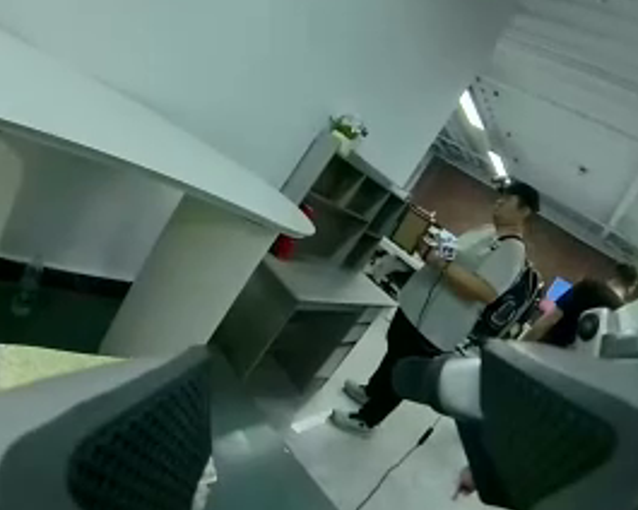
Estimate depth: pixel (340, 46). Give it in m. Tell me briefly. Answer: Pixel (340, 46) sits 1.29 m from the camera.
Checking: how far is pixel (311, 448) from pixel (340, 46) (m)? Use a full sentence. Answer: The direct distance between pixel (311, 448) and pixel (340, 46) works out to 1.86 m.
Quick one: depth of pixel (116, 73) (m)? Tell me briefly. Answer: Pixel (116, 73) lies at roughly 0.89 m from the camera.
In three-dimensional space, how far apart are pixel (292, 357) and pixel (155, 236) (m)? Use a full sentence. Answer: The direct distance between pixel (292, 357) and pixel (155, 236) works out to 1.13 m.
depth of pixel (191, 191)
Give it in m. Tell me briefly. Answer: The image puts pixel (191, 191) at a depth of 0.70 m.
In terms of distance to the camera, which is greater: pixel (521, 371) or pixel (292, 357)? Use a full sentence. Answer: Out of pixel (521, 371) and pixel (292, 357), the one further from the camera is pixel (292, 357).
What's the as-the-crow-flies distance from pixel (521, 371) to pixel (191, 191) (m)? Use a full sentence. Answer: The vector from pixel (521, 371) to pixel (191, 191) has a length of 0.71 m.
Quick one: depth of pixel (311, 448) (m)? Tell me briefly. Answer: In camera coordinates, pixel (311, 448) has a depth of 1.77 m.
